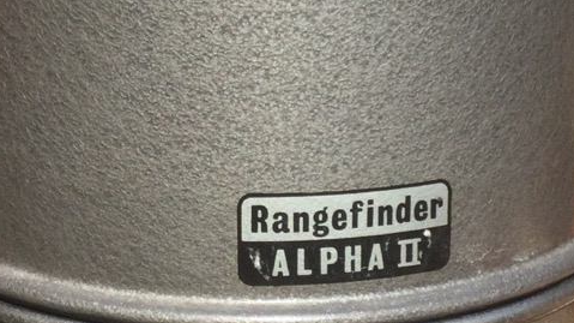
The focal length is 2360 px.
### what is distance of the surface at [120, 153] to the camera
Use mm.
597 mm

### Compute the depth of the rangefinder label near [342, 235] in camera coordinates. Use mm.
595 mm

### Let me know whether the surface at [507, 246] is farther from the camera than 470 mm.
Yes

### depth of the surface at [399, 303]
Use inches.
24 in

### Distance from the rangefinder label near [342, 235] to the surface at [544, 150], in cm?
6 cm

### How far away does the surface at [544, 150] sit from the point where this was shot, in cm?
62 cm

